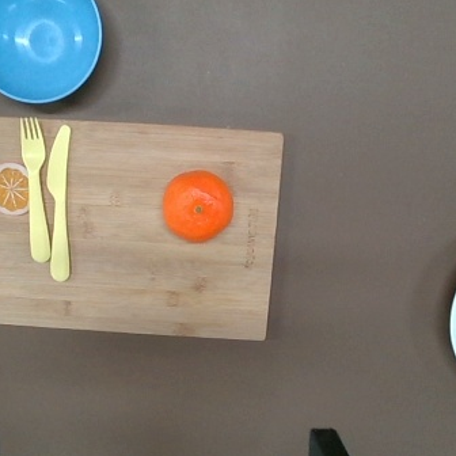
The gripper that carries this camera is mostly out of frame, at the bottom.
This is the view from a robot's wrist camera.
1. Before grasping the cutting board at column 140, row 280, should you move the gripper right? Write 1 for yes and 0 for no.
0
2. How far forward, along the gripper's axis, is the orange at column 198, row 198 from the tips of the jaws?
about 36.9 cm
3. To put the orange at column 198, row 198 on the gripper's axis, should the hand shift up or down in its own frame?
up
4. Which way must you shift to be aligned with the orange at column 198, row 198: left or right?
right
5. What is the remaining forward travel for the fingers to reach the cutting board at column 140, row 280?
about 44.1 cm
